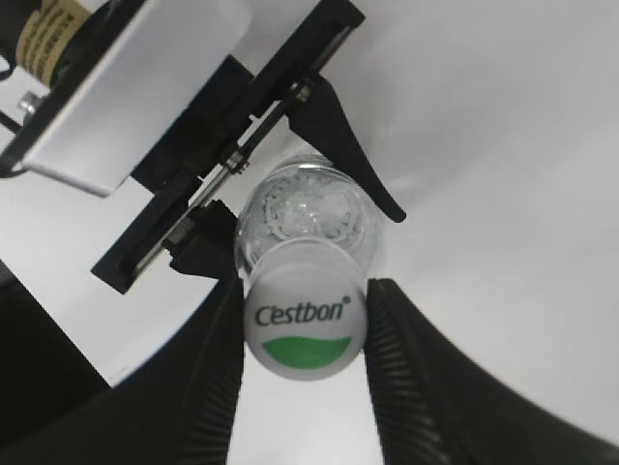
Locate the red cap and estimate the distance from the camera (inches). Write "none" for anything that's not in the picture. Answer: none
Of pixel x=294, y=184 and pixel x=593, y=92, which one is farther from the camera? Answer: pixel x=593, y=92
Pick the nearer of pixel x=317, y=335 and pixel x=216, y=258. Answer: pixel x=317, y=335
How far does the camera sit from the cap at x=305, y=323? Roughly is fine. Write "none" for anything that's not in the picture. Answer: 4 inches
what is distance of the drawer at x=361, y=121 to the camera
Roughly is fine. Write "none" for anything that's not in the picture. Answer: none
